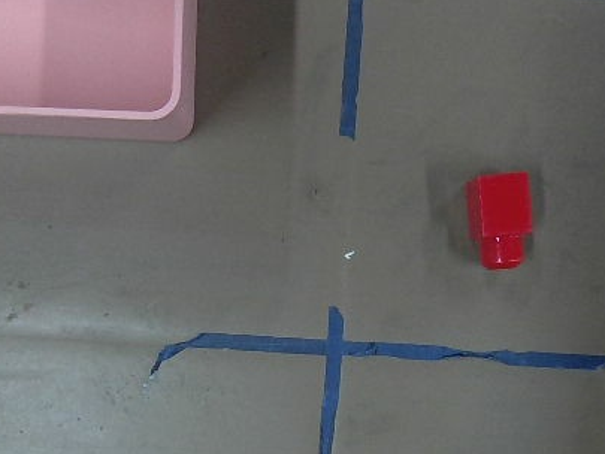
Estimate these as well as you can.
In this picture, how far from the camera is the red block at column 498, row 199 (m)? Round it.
Around 0.42m

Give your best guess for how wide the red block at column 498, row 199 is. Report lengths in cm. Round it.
Around 4cm

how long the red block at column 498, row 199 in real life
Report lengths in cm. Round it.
Around 6cm

